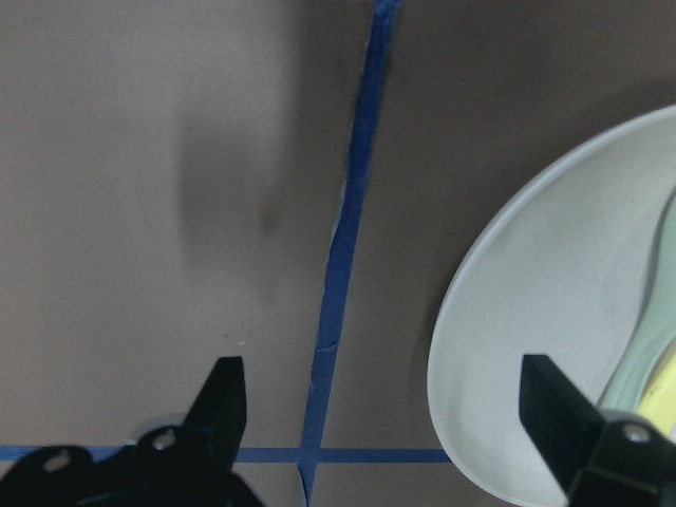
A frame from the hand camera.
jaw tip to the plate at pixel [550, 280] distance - 4 in
